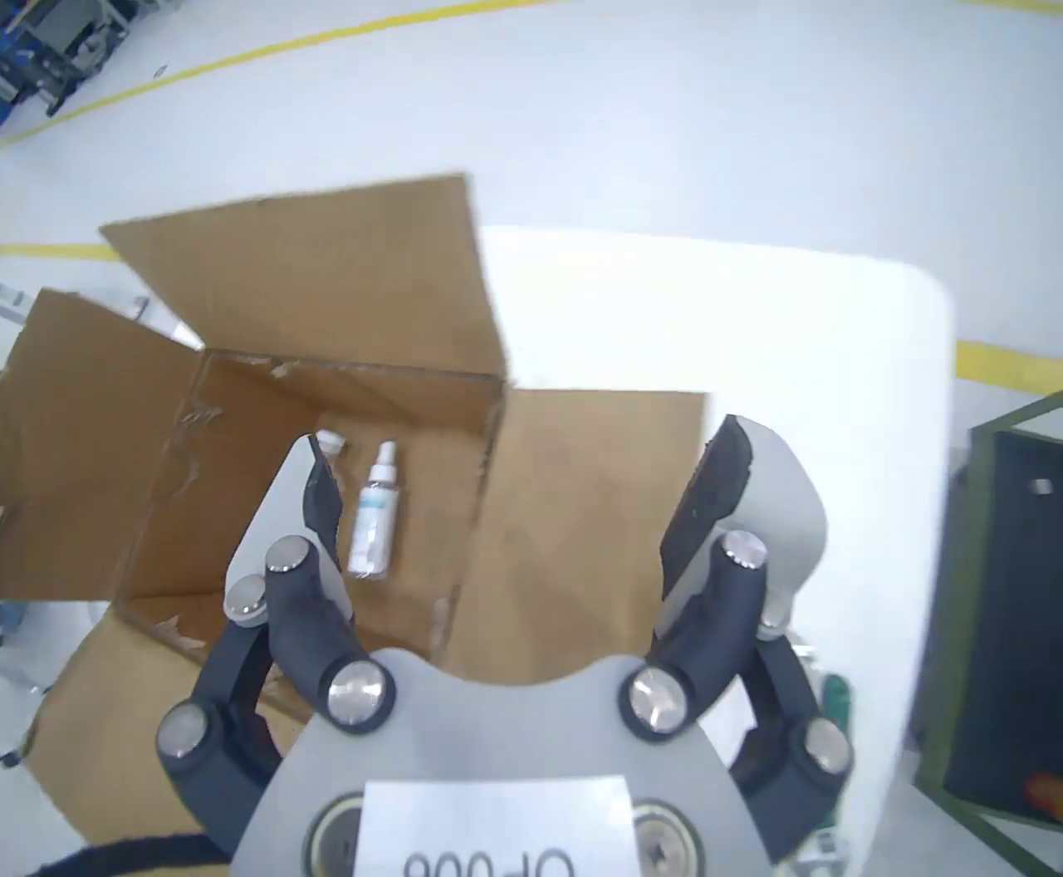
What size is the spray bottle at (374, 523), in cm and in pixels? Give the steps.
True span ≈ 14.0 cm
Endpoints: (366, 578), (388, 441)
Span in pixels = sqrt((388 - 366)^2 + (578 - 441)^2) = 139 px
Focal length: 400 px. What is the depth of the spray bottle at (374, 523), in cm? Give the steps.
Distance from the camera = focal length * true span / span in pixels = 400 * 14.0 / 139 = 40.3 cm
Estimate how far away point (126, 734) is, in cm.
24.2
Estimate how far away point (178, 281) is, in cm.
28.6
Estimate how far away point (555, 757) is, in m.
0.050
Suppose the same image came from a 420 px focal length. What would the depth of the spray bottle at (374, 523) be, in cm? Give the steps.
Distance from the camera = focal length * true span / span in pixels = 420 * 14.0 / 139 = 42.3 cm
